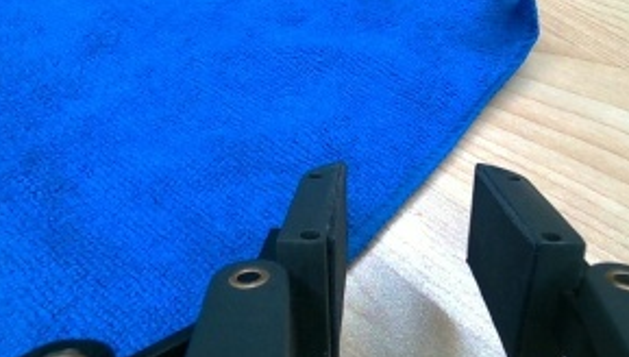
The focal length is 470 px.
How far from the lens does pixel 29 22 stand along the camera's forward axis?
196 mm

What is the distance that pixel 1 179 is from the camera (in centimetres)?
15.5

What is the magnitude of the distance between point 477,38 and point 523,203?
0.114 metres

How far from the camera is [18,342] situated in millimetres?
125

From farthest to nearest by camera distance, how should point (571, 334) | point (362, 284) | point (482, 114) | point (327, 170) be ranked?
1. point (482, 114)
2. point (362, 284)
3. point (327, 170)
4. point (571, 334)

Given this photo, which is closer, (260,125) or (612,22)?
(260,125)

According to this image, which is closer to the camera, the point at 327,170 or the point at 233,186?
the point at 327,170

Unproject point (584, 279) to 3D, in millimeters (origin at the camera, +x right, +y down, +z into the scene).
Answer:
(40, 15, 65)

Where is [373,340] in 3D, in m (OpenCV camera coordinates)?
(0.015, 0.042, 0.121)

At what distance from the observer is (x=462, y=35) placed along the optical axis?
7.01 inches

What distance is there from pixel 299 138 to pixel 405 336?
7.1 centimetres

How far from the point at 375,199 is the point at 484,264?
0.179 ft

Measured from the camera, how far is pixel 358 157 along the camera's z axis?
0.494 ft

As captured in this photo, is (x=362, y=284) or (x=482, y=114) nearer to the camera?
(x=362, y=284)

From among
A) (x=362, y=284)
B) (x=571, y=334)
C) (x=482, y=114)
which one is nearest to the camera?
(x=571, y=334)

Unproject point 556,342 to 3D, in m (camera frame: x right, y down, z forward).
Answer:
(0.040, 0.027, 0.074)

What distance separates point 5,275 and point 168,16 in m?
0.110

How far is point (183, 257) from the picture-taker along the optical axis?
5.35 inches

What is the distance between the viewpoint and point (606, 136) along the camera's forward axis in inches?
5.93

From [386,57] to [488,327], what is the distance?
10.0cm

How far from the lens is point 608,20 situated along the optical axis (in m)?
0.184

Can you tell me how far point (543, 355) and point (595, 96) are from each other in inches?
4.82

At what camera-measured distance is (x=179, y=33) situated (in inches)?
7.38
